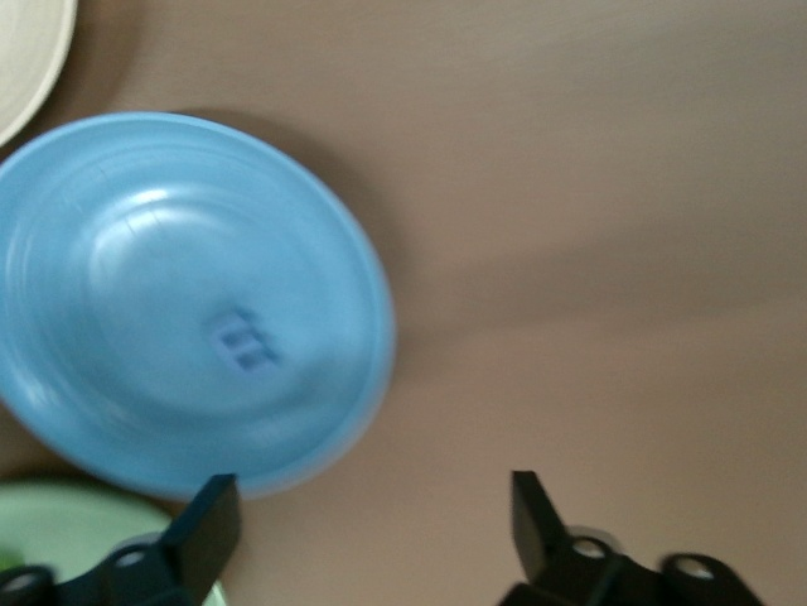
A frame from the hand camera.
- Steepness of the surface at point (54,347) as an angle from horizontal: 23°
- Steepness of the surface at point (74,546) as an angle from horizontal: 3°
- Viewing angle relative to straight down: 22°
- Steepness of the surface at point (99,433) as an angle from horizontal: 39°
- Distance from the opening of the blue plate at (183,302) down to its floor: 2.2cm
